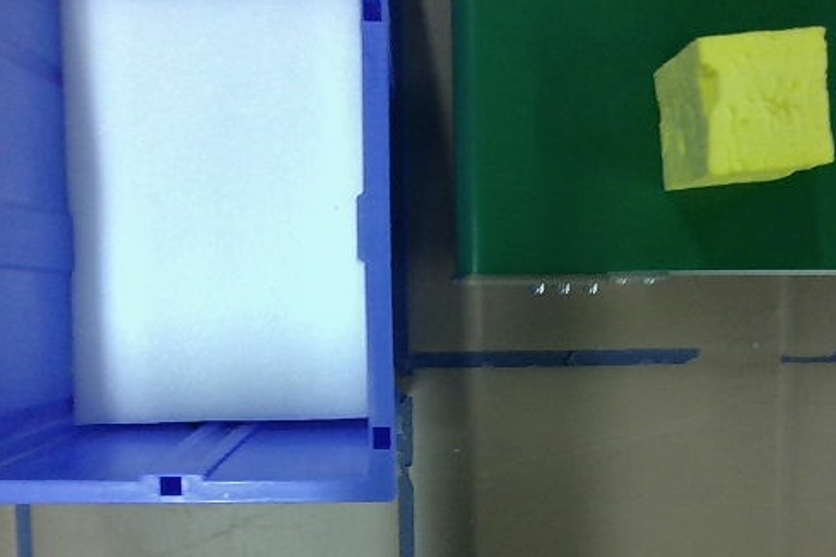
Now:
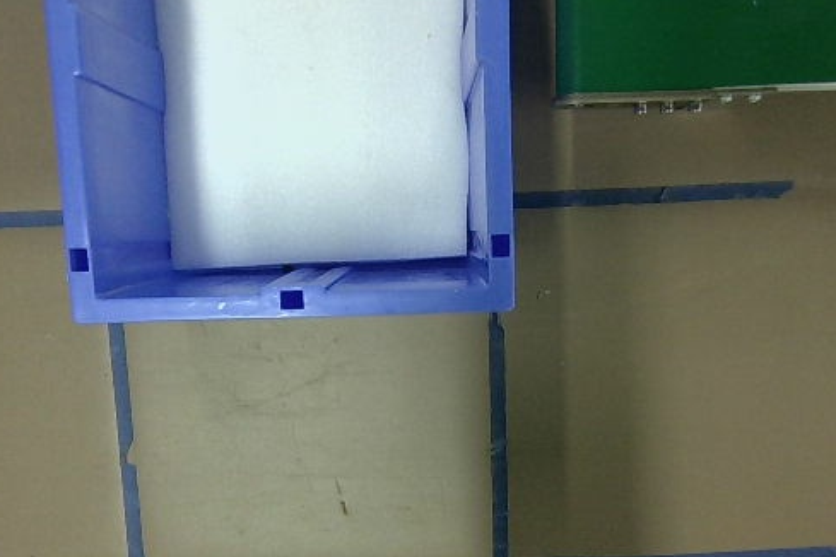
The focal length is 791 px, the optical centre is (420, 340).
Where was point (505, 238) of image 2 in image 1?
[385, 430]
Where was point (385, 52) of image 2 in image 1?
[293, 222]
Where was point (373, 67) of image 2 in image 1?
[281, 236]
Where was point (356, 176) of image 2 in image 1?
[261, 340]
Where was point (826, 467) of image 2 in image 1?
out of view
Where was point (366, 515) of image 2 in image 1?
out of view
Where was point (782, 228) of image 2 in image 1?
[689, 392]
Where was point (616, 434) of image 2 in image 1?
out of view
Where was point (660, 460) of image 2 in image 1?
out of view
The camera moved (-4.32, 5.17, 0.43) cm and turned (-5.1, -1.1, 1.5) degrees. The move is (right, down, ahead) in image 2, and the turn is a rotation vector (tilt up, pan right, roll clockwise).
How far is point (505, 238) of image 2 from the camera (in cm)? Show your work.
In image 1: (385, 430)
Lens distortion: small
Without the rotation = (385, 430) rotated by (5.1, 1.1, -1.5) degrees = (402, 360)
Disparity in y = 360 − 238 = 122 px
Pixels from centre = 360 − 340 = 20 px
Depth = (focal length × move down − pixels from centre × move ahead) / disparity = (791 × 5.17 − 20 × 0.43) / 122 = (4089.47 − 8.6) / 122 = 4080.87 / 122 = 33.4 cm
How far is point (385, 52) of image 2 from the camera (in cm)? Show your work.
In image 1: (293, 222)
Lens distortion: small
Without the rotation = (293, 222) rotated by (5.1, 1.1, -1.5) degrees = (302, 153)
Disparity in y = 153 − 52 = 101 px
Pixels from centre = 153 − 340 = -187 px
Depth = (focal length × move down − pixels from centre × move ahead) / disparity = (791 × 5.17 − (-187) × 0.43) / 101 = (4089.47 − (-80.41)) / 101 = 4169.88 / 101 = 41.3 cm
